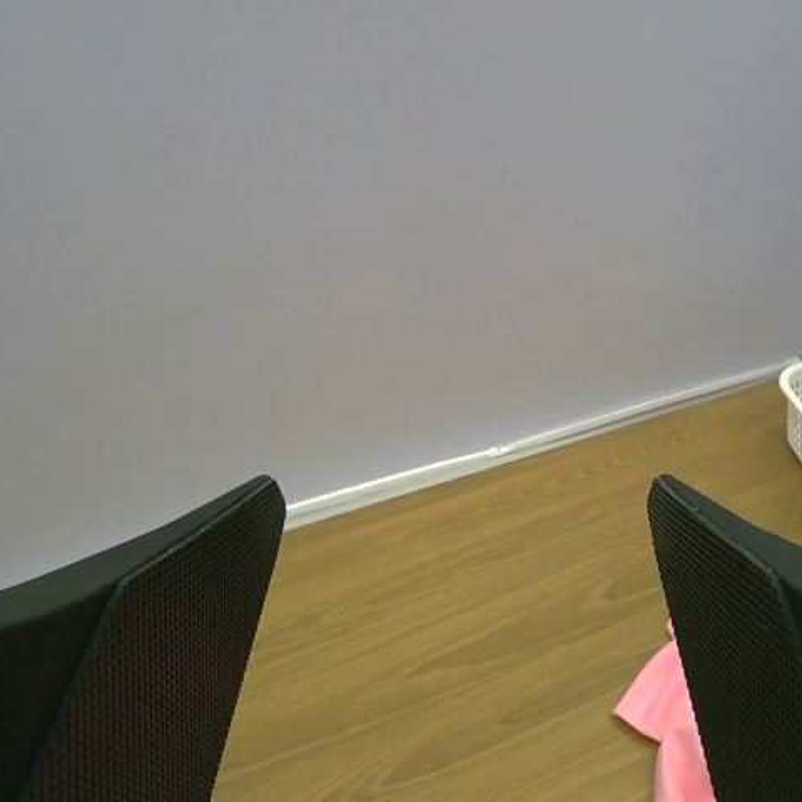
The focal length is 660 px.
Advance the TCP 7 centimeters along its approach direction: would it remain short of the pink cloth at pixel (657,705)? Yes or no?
no
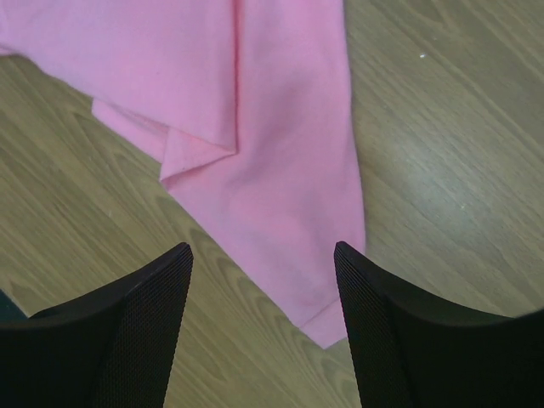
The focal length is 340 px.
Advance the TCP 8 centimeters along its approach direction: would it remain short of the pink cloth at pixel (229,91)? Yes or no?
yes
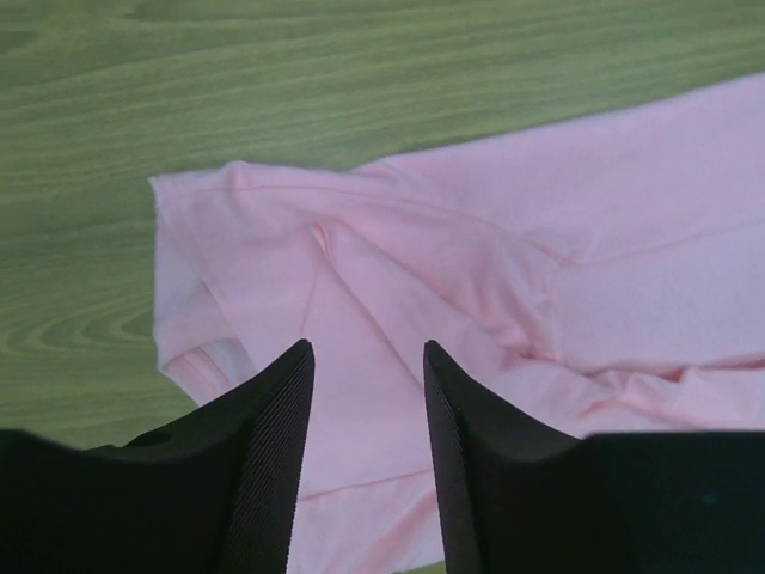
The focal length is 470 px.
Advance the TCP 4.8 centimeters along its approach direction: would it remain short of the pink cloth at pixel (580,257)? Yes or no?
yes
